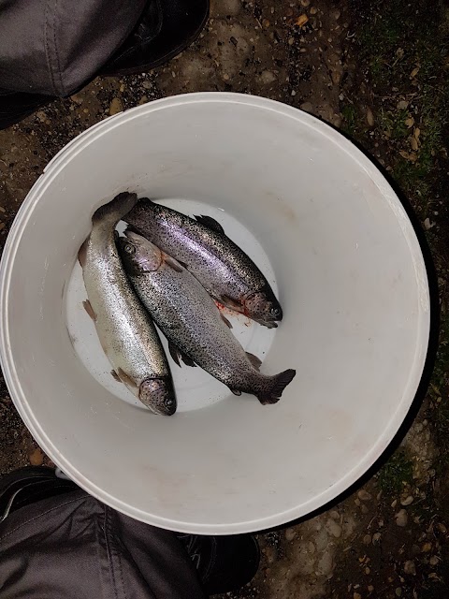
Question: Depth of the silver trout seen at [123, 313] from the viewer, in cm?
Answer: 101.8

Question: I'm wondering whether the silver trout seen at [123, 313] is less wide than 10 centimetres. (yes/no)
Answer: yes

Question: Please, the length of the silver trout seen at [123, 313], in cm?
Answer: 27.0

